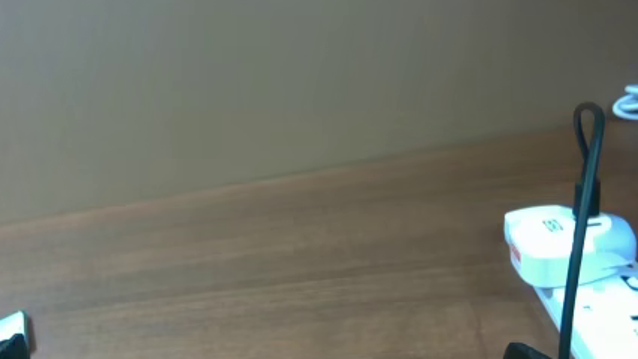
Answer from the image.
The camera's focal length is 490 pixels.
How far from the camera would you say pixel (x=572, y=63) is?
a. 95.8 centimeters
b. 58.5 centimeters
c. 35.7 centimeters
b

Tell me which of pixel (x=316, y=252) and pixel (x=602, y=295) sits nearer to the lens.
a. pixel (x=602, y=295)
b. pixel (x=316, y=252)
a

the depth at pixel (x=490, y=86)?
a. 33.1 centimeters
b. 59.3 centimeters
b

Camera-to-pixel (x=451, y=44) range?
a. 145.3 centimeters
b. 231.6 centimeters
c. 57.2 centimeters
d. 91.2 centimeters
c

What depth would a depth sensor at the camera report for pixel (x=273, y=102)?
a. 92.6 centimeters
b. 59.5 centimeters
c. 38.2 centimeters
b

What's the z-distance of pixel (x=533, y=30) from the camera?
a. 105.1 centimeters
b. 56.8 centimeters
b

